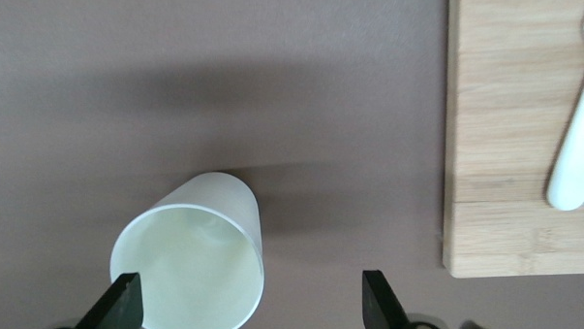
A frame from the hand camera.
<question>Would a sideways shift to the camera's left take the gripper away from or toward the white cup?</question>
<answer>Toward</answer>
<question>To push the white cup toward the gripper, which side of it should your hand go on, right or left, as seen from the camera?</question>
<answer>Left</answer>
